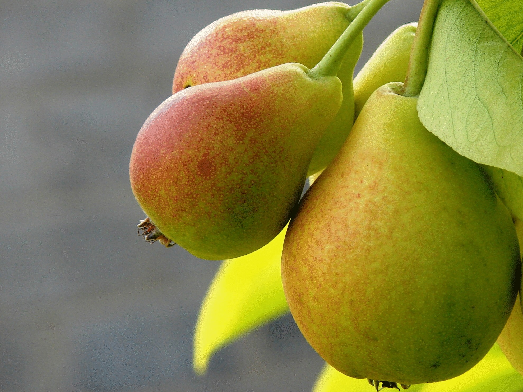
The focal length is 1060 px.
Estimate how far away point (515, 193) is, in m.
0.277
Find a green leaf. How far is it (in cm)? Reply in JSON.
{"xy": [514, 113], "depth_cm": 26.2}
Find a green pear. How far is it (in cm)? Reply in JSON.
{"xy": [399, 253], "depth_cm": 26.7}
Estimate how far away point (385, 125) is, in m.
0.286
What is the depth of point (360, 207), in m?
0.273
